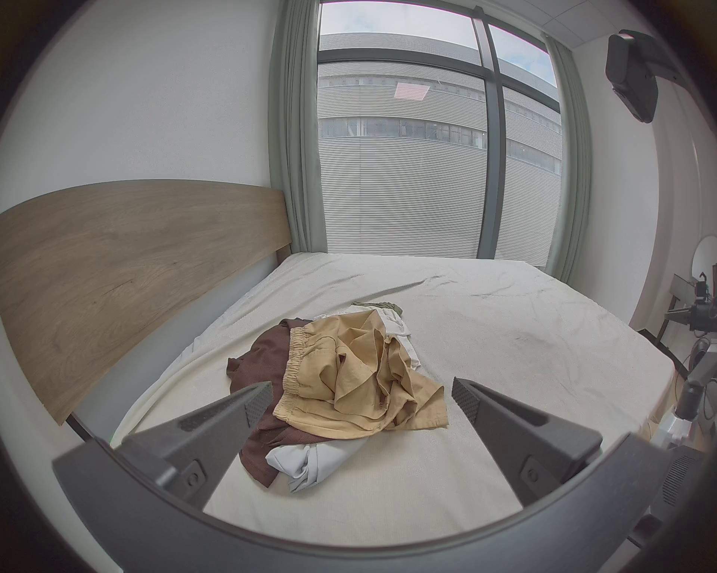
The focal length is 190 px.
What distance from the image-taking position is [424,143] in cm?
122.7

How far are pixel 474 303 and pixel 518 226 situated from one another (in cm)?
126.8

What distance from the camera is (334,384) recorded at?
11.41 inches

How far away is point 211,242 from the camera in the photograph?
0.592 meters

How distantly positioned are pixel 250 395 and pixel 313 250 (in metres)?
1.425

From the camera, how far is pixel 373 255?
1369 millimetres

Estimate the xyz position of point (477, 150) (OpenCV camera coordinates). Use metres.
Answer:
(0.969, -1.118, 1.221)

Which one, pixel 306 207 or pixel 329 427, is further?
pixel 306 207

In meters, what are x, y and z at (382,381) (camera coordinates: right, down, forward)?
(0.043, 0.172, 0.328)

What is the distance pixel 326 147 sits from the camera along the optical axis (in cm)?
124.8

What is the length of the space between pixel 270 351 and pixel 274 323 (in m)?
0.181

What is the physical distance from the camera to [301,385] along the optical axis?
27.9 centimetres

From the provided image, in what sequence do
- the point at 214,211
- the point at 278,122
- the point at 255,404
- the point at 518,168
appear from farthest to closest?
the point at 518,168 > the point at 278,122 > the point at 214,211 > the point at 255,404

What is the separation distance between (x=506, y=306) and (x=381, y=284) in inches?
22.05

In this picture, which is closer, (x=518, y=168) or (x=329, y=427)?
(x=329, y=427)

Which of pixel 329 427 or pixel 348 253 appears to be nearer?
pixel 329 427

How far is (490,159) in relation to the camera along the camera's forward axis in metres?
1.199

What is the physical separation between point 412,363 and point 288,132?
4.899ft

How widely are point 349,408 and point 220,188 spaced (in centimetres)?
86.9

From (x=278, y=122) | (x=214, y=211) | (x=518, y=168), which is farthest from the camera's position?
(x=518, y=168)

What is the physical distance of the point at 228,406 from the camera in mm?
60

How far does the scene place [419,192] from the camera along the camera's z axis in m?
1.377

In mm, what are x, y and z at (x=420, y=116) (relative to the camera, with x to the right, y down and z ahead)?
(473, -1316, 1141)
